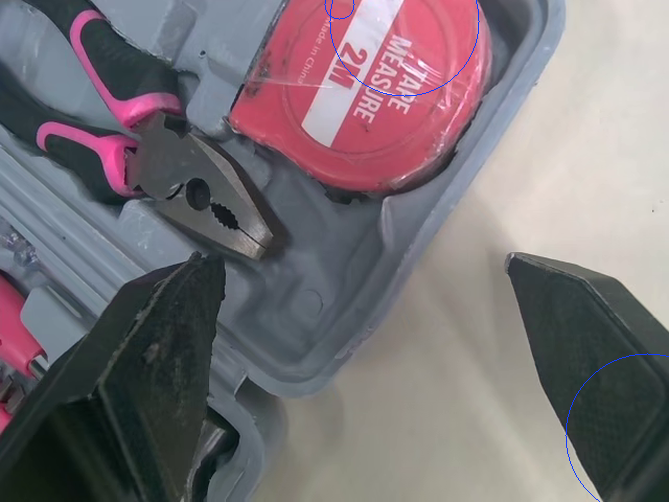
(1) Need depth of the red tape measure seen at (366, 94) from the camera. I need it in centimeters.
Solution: 8.6
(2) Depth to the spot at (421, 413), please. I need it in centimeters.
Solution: 10.9
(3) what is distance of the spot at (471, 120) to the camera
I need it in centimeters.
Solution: 8.6
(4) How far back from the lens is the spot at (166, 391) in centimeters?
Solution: 6.6
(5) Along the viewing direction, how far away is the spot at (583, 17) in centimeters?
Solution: 9.5
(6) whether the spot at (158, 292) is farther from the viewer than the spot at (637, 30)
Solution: No
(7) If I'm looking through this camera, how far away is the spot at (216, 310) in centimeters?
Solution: 9.4
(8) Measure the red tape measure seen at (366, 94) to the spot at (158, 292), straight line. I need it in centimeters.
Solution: 5.6
